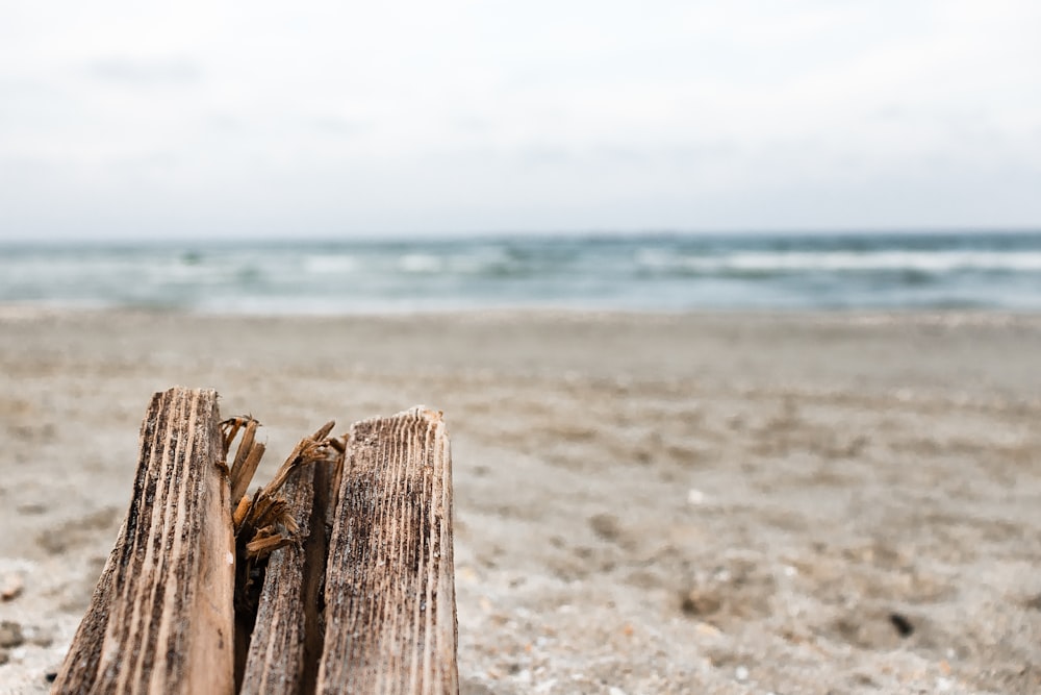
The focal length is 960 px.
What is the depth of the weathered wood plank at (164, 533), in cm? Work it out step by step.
Opposite edges: (160, 391), (160, 694)
True size ~ 14.1 cm
Size in pixels = 694 - 391 = 303 px
Distance from the camera = focal length * true size / size in pixels = 960 * 14.1 / 303 = 44.7 cm
